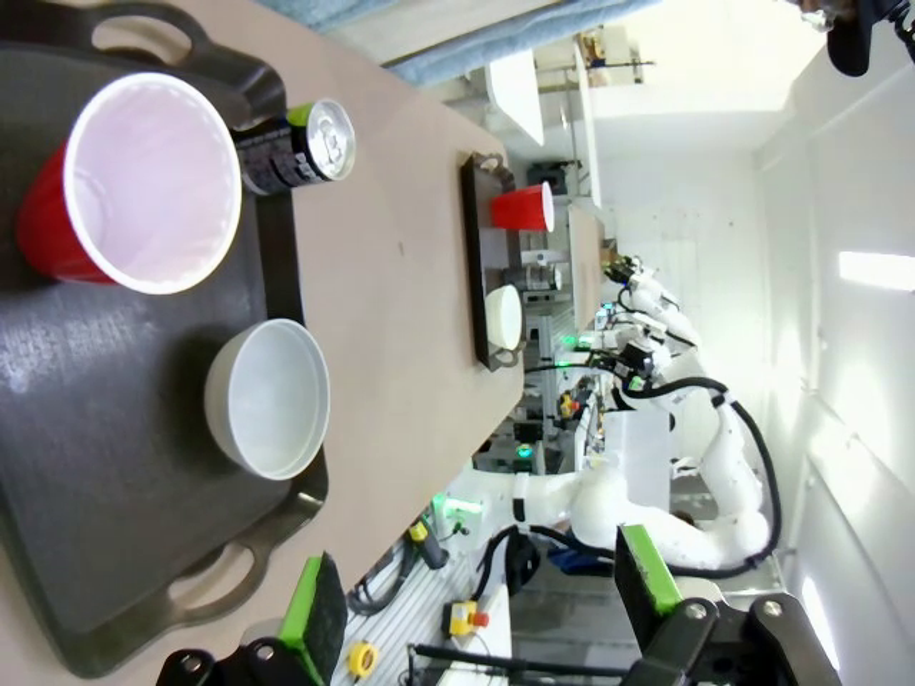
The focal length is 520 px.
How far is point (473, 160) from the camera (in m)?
0.852
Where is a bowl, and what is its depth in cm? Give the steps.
Position in the image: (268, 382)
Edge pixels: (267, 322), (267, 478)
Span in pixels = 478 − 322 = 156 px
Real span ≈ 10.9 cm
Distance from the camera = focal length × real span / span in pixels = 520 × 10.9 / 156 = 36.3 cm
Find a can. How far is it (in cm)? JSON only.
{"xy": [306, 146], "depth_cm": 32.6}
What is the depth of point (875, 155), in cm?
217.8
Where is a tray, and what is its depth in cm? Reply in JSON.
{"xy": [122, 496], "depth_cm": 28.3}
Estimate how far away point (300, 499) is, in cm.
43.6
